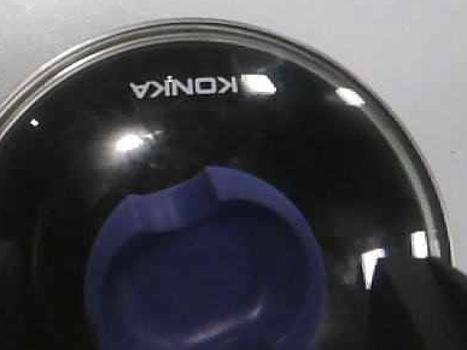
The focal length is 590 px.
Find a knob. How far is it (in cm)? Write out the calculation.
Location: (206, 307)
Opposite edges: (95, 338), (315, 240)
Span in pixels = √((315 − 95)² + (338 − 240)²) = 241 px
Actual span ≈ 5.7 cm
Depth = focal length × actual span / span in pixels = 590 × 5.7 / 241 = 14.0 cm
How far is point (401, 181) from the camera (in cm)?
18.9
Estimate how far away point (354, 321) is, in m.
0.183
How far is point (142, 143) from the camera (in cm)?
18.2
